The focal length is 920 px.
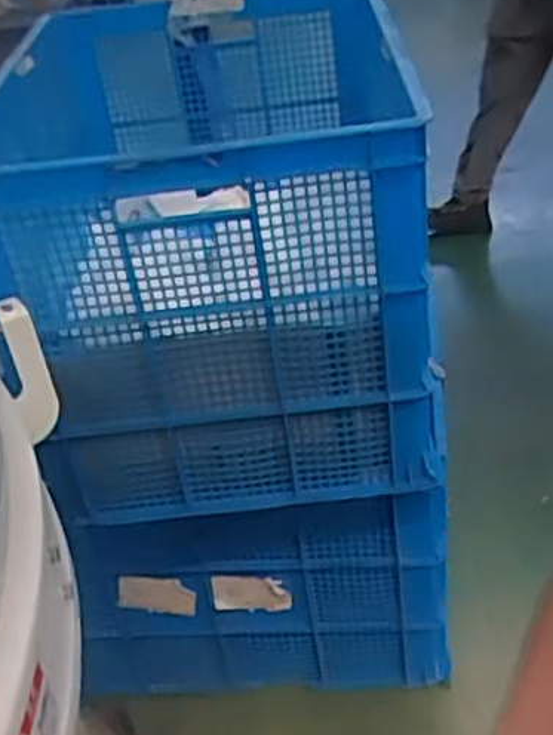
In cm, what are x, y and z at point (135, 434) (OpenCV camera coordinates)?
(-18.0, 9.0, 120.2)

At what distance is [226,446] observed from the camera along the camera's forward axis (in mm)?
1214

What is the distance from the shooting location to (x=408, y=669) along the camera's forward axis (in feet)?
4.927

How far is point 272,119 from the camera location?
1.806 m

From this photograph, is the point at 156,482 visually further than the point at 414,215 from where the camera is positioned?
Yes

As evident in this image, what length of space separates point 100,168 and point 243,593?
0.738 m

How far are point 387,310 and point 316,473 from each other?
261mm

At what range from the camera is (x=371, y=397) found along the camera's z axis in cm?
117.9

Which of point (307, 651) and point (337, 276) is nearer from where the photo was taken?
point (337, 276)

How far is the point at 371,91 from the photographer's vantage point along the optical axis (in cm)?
178.8

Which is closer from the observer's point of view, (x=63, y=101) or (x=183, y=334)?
(x=183, y=334)

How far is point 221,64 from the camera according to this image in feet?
5.823

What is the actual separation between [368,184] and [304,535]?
0.533m

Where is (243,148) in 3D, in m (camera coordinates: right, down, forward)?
(-0.031, -0.222, 1.000)

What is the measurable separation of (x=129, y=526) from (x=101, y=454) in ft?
0.426

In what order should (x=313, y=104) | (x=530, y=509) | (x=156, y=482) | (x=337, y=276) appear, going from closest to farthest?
(x=337, y=276)
(x=156, y=482)
(x=313, y=104)
(x=530, y=509)

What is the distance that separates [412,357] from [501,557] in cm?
94.4

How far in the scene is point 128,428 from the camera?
119.5cm

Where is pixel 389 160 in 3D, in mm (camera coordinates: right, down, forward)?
(125, -220, 1033)

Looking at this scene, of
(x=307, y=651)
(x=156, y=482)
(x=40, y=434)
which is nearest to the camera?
(x=40, y=434)

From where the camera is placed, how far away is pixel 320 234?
1085 mm

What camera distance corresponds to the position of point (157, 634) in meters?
1.524

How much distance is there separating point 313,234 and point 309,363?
0.167 metres
